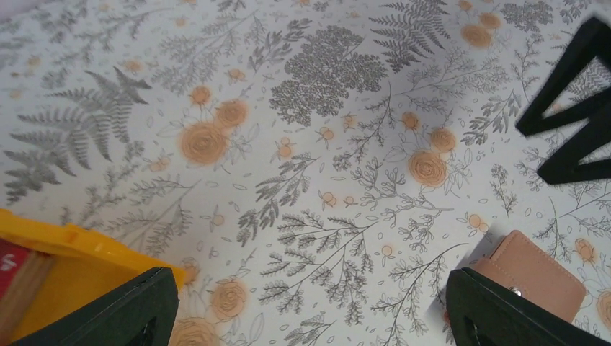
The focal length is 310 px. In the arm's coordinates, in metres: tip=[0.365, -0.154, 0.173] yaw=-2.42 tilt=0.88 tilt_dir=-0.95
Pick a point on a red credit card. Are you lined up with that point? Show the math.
Red credit card: at (18, 251)
Going straight down, the gripper lands at: (290, 306)
Gap right in the picture ≈ -0.188 m
Gap up in the picture ≈ 0.033 m
Picture right, in the arm's axes = (cos(yaw), sin(yaw)) = (cos(-2.42), sin(-2.42)) = (-0.751, -0.661)
Picture up, in the arm's axes = (-sin(yaw), cos(yaw)) = (0.661, -0.751)
Move = gap right × picture right + gap up × picture up = -0.188 × (-0.751, -0.661) + 0.033 × (0.661, -0.751) = (0.163, 0.099) m
Goal = tip + move = (0.365, -0.154) + (0.163, 0.099) = (0.528, -0.055) m
Length of the move = √(0.163² + 0.099²) = 0.191 m
Lined up (within 0.02 m)? 0.191 ≥ 0.02, so no
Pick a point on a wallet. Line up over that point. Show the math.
Wallet: at (518, 266)
Going straight down, the gripper lands at: (290, 306)
Gap right in the picture ≈ 0.189 m
Gap up in the picture ≈ 0.028 m
Picture right, in the arm's axes = (cos(yaw), sin(yaw)) = (cos(-2.42), sin(-2.42)) = (-0.751, -0.661)
Picture up, in the arm's axes = (-sin(yaw), cos(yaw)) = (0.661, -0.751)
Move = gap right × picture right + gap up × picture up = 0.189 × (-0.751, -0.661) + 0.028 × (0.661, -0.751) = (-0.123, -0.146) m
Goal = tip + move = (0.365, -0.154) + (-0.123, -0.146) = (0.242, -0.300) m
Length of the move = √((-0.123)² + (-0.146)²) = 0.191 m
Lined up to begin with (within 0.02 m)? 0.191 ≥ 0.02, so no
